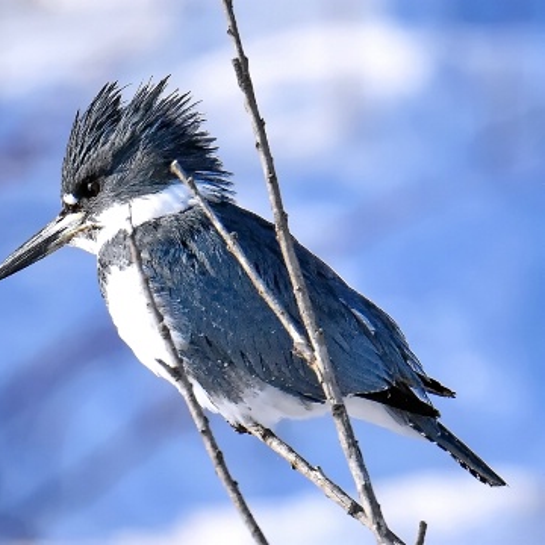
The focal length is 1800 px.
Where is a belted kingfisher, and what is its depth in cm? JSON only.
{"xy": [217, 283], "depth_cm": 87.5}
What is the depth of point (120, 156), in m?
0.934
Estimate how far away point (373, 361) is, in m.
0.875
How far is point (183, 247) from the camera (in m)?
0.883
